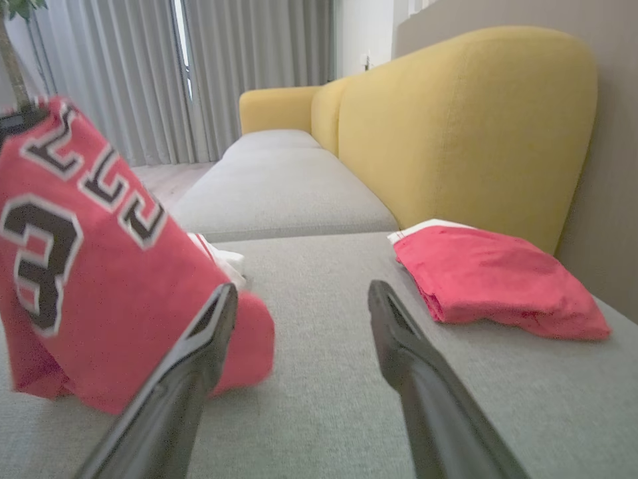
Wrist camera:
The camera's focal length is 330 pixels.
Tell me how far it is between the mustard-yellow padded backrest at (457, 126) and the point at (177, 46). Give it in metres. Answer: Straight line: 3.51 meters.
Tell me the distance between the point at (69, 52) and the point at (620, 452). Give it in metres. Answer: Straight line: 4.38 meters.
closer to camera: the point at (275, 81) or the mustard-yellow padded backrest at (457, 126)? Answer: It looks like the mustard-yellow padded backrest at (457, 126) is nearer.
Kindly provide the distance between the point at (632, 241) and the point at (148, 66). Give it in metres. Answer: That's roughly 3.89 meters.
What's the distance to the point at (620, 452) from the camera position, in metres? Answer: 0.19 meters or so.
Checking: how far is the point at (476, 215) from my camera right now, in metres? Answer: Looks like 0.66 meters.
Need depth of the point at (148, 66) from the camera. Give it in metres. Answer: Somewhere near 3.26 meters.
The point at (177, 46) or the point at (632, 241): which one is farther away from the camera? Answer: I'd go with the point at (177, 46).
